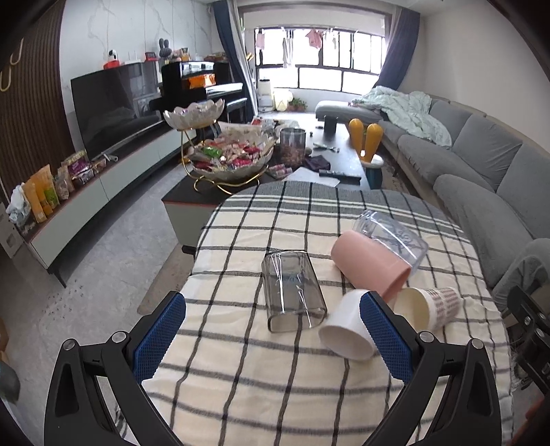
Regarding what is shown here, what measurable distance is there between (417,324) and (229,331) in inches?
9.34

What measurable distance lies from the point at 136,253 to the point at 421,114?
272.8 centimetres

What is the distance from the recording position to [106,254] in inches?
39.44

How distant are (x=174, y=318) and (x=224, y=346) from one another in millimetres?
167

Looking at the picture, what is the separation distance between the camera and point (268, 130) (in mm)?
942

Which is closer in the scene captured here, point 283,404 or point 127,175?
point 283,404

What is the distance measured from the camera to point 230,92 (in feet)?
7.59

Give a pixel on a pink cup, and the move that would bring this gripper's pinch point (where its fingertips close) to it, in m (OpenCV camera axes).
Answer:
(371, 262), offset (0.125, 0.003, 0.112)

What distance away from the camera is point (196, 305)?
0.878 ft

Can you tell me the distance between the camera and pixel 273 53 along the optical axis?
3.11 metres

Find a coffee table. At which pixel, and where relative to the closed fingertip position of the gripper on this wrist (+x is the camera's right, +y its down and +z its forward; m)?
[340,161], offset (0.295, -0.345, 0.710)

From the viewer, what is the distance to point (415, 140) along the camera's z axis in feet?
3.93

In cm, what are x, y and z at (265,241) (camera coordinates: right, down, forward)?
(-1.2, 1.4, 36.1)

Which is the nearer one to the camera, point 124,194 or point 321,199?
point 321,199

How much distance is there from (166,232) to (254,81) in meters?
4.00

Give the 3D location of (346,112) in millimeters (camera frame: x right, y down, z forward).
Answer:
(829, -1359, 1984)

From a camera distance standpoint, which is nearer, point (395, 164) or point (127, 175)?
point (127, 175)

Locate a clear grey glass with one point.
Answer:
(292, 292)

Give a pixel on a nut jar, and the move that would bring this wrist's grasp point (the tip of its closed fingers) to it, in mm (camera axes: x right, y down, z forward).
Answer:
(292, 146), offset (73, -358, 608)

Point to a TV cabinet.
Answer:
[85, 191]

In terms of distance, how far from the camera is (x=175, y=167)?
1.85 metres

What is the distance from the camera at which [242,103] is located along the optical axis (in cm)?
258.3

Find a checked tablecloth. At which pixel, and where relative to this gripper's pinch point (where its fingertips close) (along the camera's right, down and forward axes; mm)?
[247, 384], offset (-28, 134, 60)
